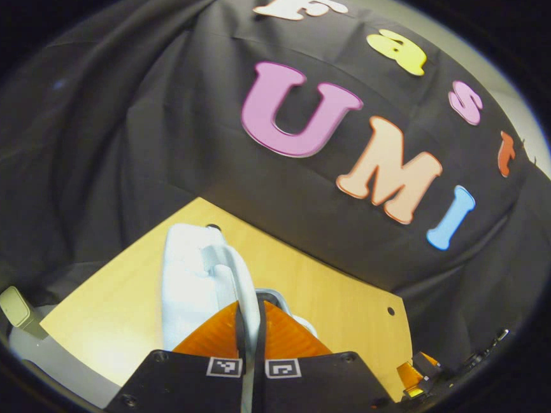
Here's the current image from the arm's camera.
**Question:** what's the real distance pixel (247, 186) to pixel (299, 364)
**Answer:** 67 cm

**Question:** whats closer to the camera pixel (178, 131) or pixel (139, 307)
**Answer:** Pixel (139, 307)

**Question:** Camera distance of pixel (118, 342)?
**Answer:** 22 cm

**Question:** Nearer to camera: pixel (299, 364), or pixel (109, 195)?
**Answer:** Pixel (299, 364)

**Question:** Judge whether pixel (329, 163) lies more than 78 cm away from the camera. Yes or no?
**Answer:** No

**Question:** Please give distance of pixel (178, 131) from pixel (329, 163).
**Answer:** 54 cm

